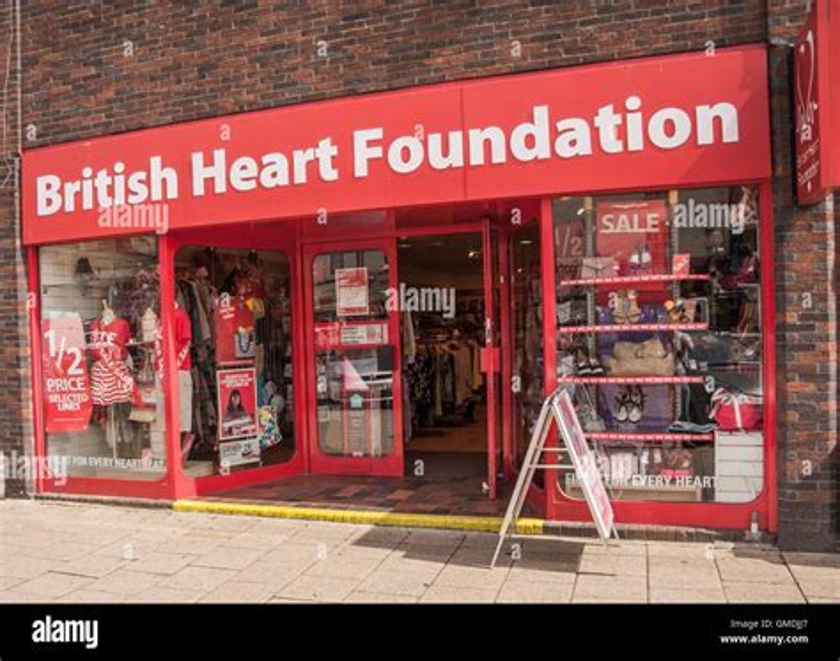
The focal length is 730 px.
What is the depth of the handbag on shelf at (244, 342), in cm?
772.7
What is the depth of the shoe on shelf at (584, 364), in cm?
593.8
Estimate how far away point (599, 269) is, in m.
5.902
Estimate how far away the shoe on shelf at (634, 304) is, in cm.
584.8
